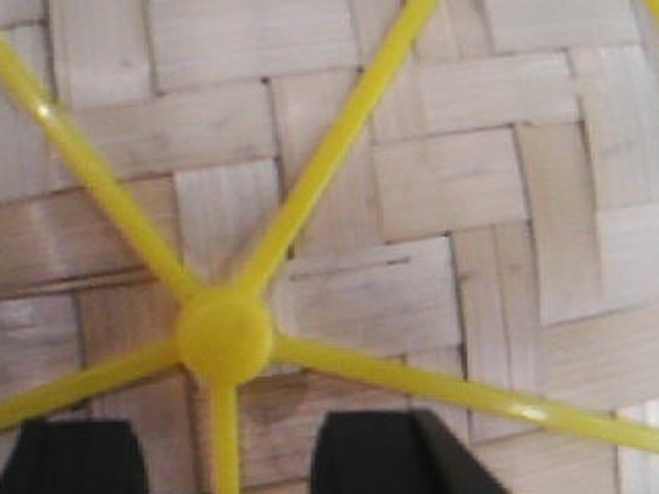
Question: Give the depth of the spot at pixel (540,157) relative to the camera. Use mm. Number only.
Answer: 174

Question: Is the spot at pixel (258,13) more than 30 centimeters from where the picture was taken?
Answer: Nope.

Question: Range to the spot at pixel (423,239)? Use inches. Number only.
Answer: 6.5

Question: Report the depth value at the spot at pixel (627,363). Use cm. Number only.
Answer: 17.8

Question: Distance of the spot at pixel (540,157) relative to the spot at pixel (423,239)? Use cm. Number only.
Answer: 2.6

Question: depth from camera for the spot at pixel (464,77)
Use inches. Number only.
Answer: 6.8

